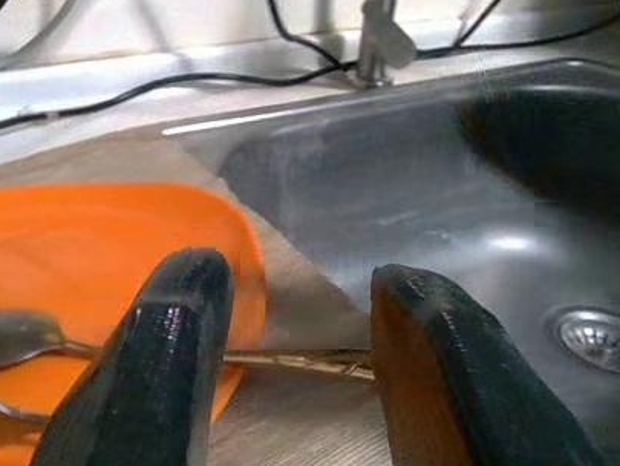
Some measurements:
Operator: What distance separates point (230, 134) from point (305, 362) in centimetres?
Robot: Approximately 27.2 centimetres.
Operator: Can you see whether point (453, 109) or point (230, 134) is farther from the camera?
Robot: Point (453, 109).
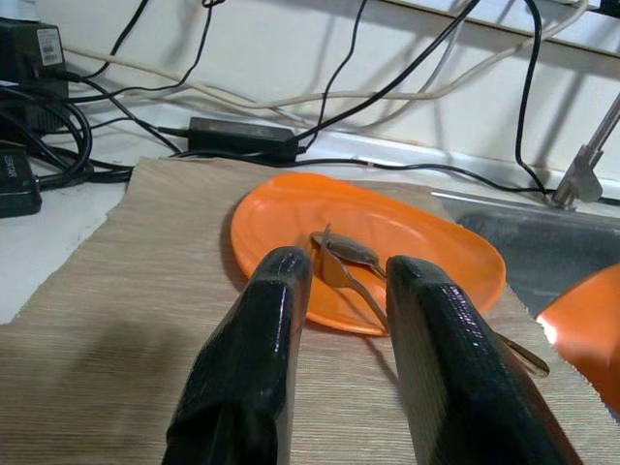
Operator: What distance separates the plate near (387, 243) from point (214, 356) in centimetres?
Robot: Approximately 29.7 centimetres.
Operator: Can you see whether the plate near (387, 243) or point (73, 27) is farther from the camera?
Robot: Point (73, 27).
